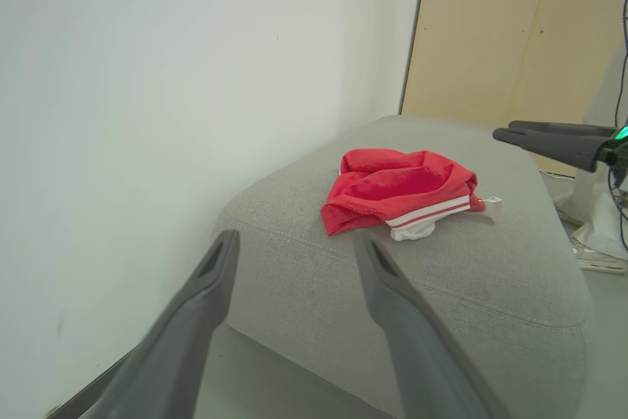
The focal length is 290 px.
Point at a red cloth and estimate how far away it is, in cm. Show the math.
Location: (393, 182)
Edges: (329, 194), (470, 171)
Size in pixels = sqrt((470 - 329)^2 + (194 - 171)^2) = 143 px
Actual size ≈ 17.8 cm
Depth = focal length * actual size / size in pixels = 290 * 17.8 / 143 = 36.1 cm
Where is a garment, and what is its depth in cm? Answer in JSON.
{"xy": [588, 204], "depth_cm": 83.0}
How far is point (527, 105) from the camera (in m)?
1.546
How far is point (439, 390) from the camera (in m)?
0.061
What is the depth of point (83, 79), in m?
0.344
